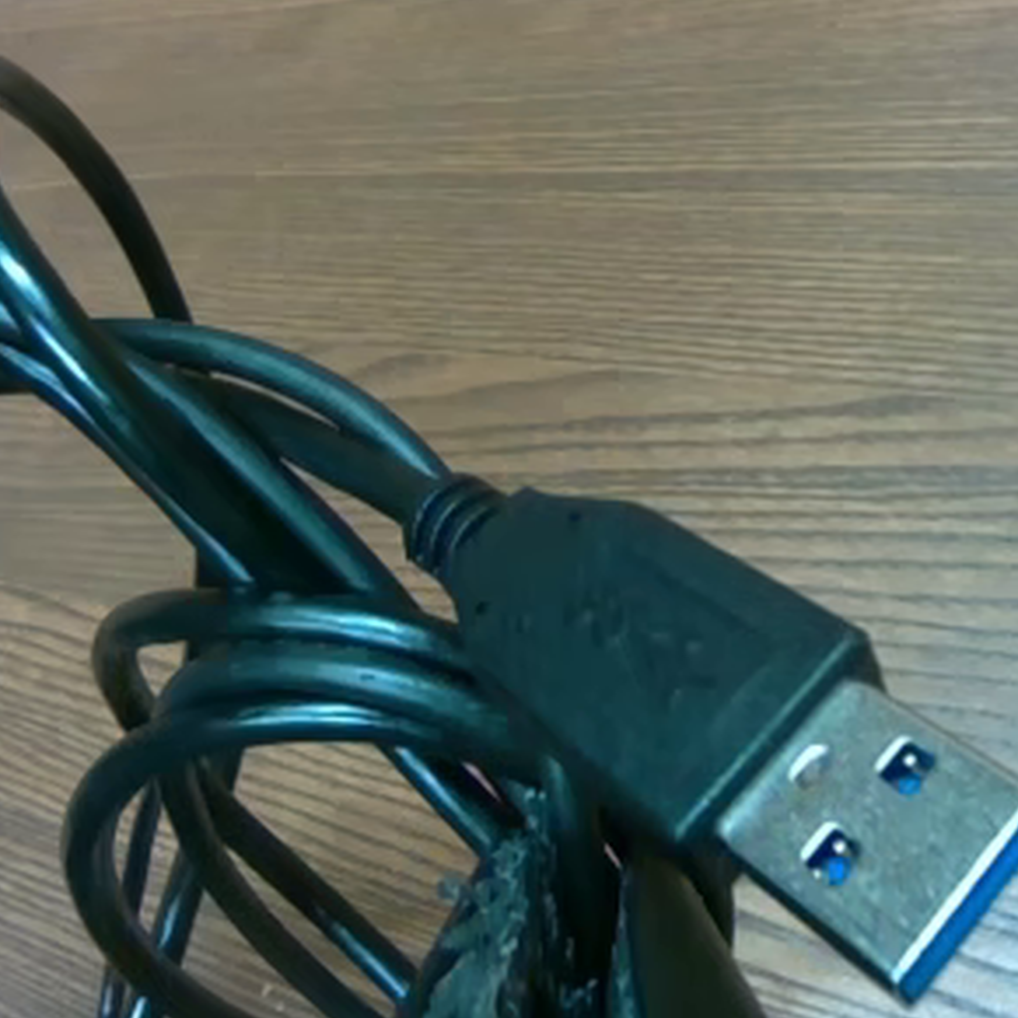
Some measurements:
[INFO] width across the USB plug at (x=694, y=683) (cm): 2.2
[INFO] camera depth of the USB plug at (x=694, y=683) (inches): 3.4
